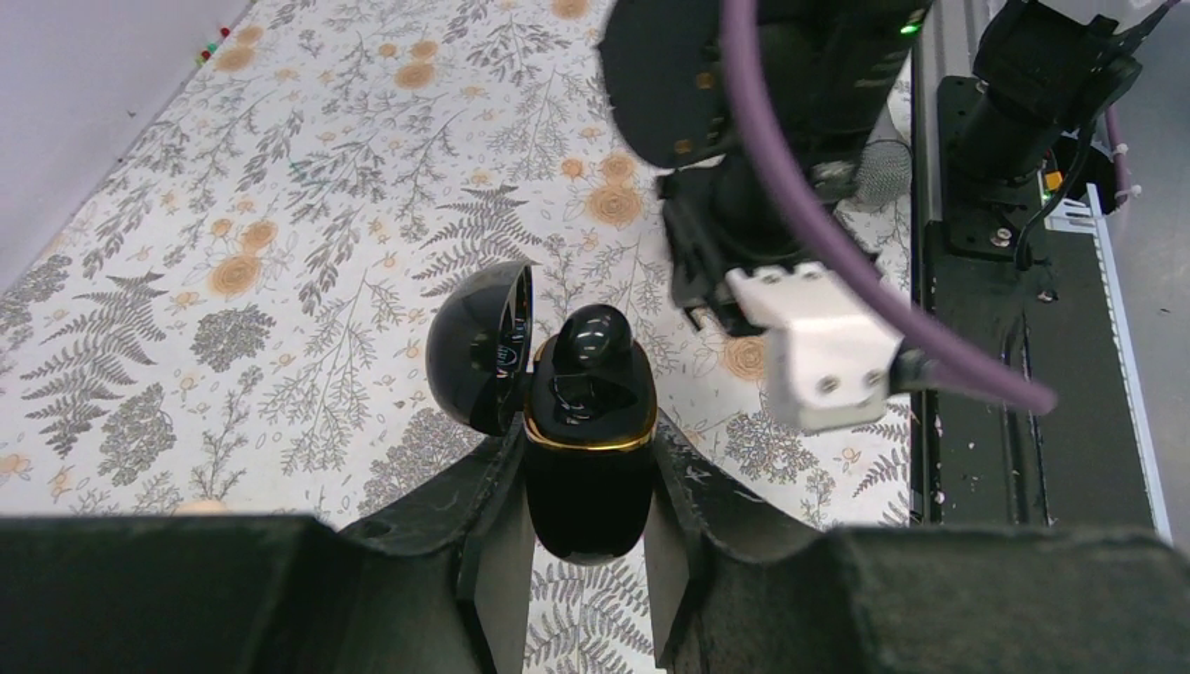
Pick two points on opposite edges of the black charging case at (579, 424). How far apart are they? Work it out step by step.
Physical size ≈ 5.1 cm
Opposite edges: (469, 276), (647, 516)
Apparent size = √((647 − 469)² + (516 − 276)²) = 299 px
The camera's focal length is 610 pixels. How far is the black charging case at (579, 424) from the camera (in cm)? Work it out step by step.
Distance from the camera = focal length × physical size / apparent size = 610 × 5.1 / 299 = 10.4 cm
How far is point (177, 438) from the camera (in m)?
0.418
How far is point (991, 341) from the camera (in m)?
0.419
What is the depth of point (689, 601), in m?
0.071
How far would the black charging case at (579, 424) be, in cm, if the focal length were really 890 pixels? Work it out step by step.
Distance from the camera = focal length × physical size / apparent size = 890 × 5.1 / 299 = 15.2 cm
